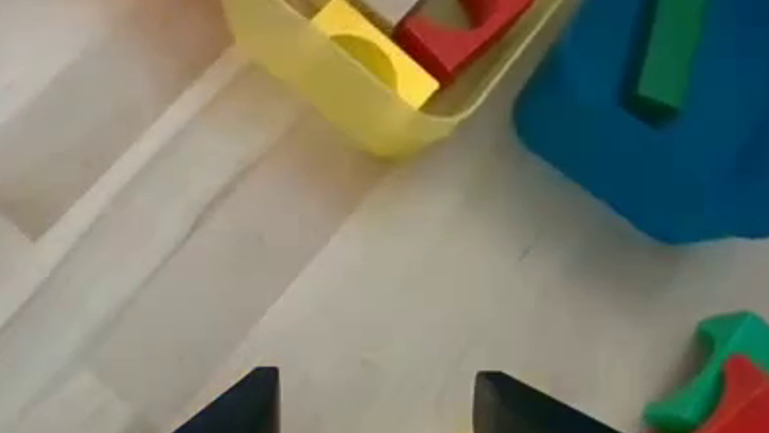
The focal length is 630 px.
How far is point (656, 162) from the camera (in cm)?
25.7
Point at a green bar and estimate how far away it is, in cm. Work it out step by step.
Location: (660, 90)
Opposite edges: (644, 43), (695, 55)
Size in pixels = sqrt((695 - 644)^2 + (55 - 43)^2) = 52 px
Real size: about 2.7 cm
Depth = focal length * real size / size in pixels = 630 * 2.7 / 52 = 32.7 cm
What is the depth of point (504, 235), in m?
0.30
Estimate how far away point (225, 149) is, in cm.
28.8
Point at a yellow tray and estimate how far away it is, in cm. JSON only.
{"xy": [391, 127], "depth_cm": 25.7}
